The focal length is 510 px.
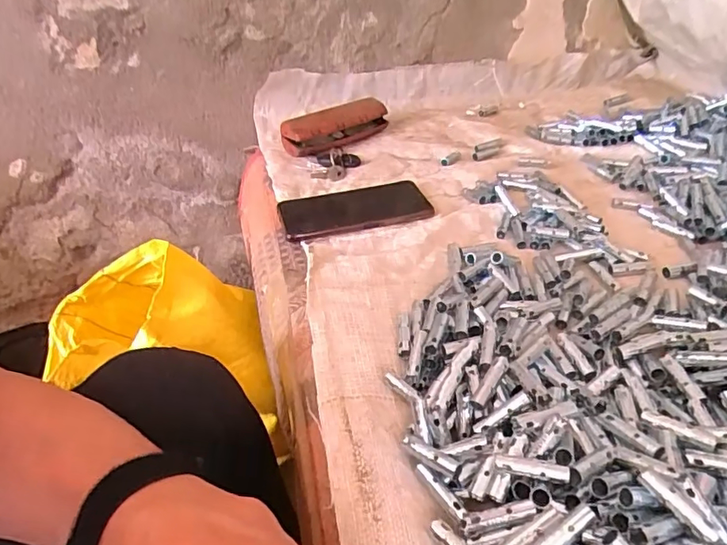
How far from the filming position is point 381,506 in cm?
29.6

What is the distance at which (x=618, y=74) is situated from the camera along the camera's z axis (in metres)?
0.89

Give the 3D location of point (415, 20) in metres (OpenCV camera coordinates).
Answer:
(0.075, -0.367, 0.740)

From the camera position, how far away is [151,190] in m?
0.80

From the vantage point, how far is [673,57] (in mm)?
822

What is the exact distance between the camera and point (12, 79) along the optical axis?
661 mm

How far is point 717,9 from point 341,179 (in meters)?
0.54

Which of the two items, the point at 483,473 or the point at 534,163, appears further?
the point at 534,163

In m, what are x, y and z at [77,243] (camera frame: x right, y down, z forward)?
(-0.459, -0.046, 0.822)

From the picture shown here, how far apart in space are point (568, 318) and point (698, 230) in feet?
0.67

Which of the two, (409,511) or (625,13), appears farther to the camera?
(625,13)

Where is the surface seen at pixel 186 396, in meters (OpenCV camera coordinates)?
(-0.131, 0.092, 0.379)

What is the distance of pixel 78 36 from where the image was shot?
2.136ft

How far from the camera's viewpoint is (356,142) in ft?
2.37

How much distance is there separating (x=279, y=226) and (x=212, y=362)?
211 mm

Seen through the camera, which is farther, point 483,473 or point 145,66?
point 145,66

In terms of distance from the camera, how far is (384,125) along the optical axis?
2.442 feet

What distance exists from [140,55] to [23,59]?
5.48 inches

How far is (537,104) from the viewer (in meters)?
0.84

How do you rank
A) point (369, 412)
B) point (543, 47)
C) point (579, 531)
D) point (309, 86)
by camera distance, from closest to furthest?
point (579, 531) → point (369, 412) → point (309, 86) → point (543, 47)

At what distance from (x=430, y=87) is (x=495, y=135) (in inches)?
6.83

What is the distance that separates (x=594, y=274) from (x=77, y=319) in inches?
23.39

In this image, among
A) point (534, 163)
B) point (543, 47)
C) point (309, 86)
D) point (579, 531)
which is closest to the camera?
point (579, 531)
